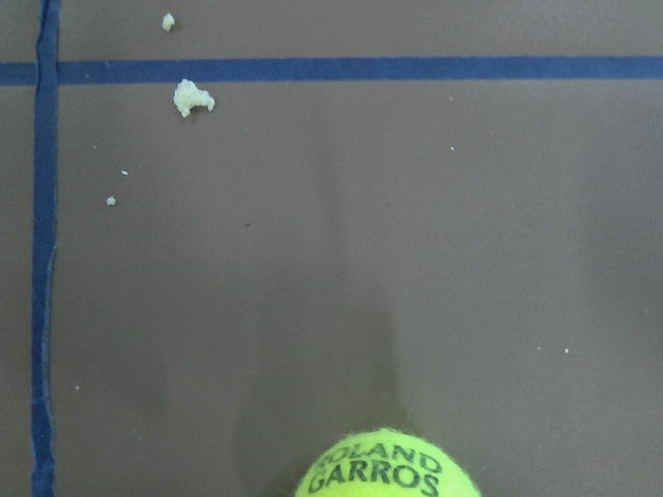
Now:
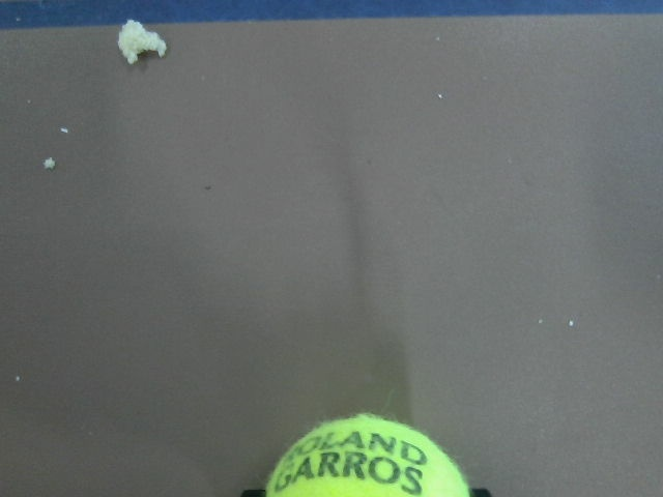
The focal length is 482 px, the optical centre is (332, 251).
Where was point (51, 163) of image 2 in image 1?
[112, 200]
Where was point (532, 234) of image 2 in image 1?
[533, 271]
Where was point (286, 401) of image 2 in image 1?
[312, 414]
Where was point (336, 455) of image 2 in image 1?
[363, 463]
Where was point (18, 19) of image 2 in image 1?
[87, 76]
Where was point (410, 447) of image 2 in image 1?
[428, 458]
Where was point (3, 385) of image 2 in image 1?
[65, 394]
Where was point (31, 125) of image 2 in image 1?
[96, 168]
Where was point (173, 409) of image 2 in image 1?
[213, 419]
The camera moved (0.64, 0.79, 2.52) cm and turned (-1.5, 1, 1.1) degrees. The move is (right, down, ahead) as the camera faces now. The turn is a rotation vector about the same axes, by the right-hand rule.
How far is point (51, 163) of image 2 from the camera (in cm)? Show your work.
In image 1: (112, 200)
Lens distortion: small
Without the rotation = (112, 200) rotated by (1.5, -1, -1.1) degrees = (100, 191)
Shift in x = 100 - 51 = 49 px
Pixels from centre = 100 - 332 = -232 px
Depth = (focal length * move right - pixels from centre * move ahead) / shift = (482 * 0.64 - (-232) * 2.52) / 49 = (308.48 - (-584.64)) / 49 = 893.12 / 49 = 18.2 cm
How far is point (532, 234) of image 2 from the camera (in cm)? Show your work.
In image 1: (533, 271)
Lens distortion: small
Without the rotation = (533, 271) rotated by (1.5, -1, -1.1) degrees = (523, 255)
Shift in y = 255 - 234 = 21 px
Pixels from centre = 255 - 251 = 4 px
Depth = (focal length * move down - pixels from centre * move ahead) / shift = (482 * 0.79 - 4 * 2.52) / 21 = (380.78 - 10.08) / 21 = 370.7 / 21 = 17.7 cm
